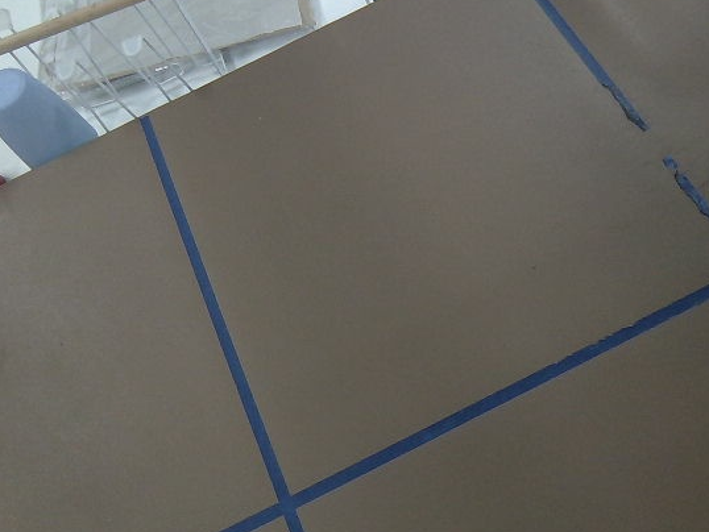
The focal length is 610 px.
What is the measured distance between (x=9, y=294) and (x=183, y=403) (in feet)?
0.695

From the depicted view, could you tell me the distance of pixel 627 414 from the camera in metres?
0.451

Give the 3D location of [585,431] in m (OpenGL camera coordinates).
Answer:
(0.173, -0.124, -0.453)

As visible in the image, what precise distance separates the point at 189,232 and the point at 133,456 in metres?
0.199

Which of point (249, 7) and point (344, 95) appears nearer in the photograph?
point (344, 95)

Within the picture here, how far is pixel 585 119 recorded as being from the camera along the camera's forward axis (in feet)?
1.754

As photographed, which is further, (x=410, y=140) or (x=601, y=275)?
(x=410, y=140)

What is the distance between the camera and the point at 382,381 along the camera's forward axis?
494 millimetres

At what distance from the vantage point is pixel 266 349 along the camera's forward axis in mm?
522

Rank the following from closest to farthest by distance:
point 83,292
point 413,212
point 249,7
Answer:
point 413,212
point 83,292
point 249,7

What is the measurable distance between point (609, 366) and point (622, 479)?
8.2 cm

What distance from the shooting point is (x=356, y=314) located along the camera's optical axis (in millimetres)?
517

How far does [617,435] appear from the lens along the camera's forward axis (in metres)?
0.448

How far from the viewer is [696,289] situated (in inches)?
18.52

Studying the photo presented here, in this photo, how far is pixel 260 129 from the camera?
595 mm

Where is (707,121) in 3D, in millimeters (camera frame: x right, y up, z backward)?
(303, 124, -513)

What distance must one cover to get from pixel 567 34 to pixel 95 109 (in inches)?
21.10

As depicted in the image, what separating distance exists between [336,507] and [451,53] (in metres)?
0.419

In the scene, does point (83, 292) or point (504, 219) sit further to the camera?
point (83, 292)

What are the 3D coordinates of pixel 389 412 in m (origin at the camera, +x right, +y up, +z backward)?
(0.028, -0.116, -0.485)

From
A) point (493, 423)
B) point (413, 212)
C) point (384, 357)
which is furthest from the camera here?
point (413, 212)

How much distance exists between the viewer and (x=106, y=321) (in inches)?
21.98
